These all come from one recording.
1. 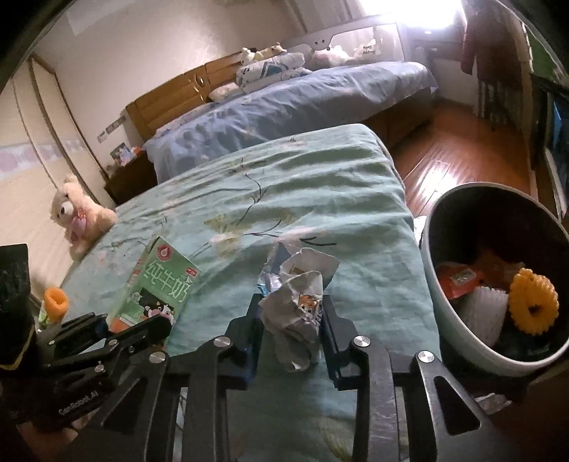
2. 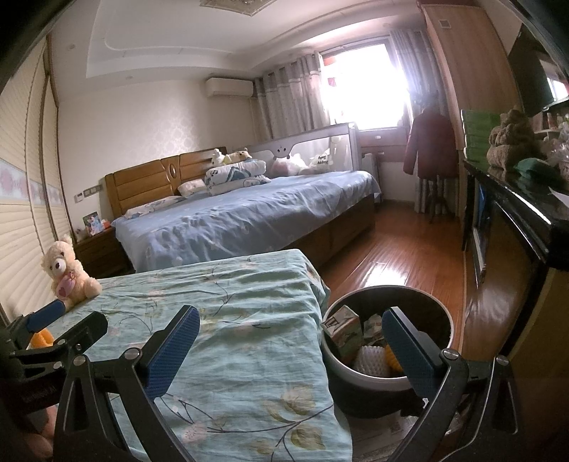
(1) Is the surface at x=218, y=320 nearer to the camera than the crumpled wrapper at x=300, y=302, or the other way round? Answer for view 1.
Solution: The crumpled wrapper at x=300, y=302.
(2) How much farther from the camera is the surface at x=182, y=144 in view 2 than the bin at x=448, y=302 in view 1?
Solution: 179.5 cm.
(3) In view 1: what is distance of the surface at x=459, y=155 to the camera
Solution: ~81.7 cm.
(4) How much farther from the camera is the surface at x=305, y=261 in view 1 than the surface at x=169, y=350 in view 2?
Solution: 4.6 cm.
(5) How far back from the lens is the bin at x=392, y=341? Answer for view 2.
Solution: ~8.6 cm.
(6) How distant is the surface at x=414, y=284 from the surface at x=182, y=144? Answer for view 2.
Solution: ~230.9 cm.
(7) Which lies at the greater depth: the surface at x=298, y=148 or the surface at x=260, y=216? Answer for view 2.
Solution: The surface at x=298, y=148.
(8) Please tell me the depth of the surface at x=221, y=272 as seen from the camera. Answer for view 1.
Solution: ~16.1 cm.
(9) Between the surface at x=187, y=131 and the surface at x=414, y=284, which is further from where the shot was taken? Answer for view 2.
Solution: The surface at x=187, y=131.
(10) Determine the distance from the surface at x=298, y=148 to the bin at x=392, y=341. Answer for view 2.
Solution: ~212.9 cm.
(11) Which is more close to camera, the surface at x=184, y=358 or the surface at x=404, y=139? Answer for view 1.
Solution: The surface at x=184, y=358.
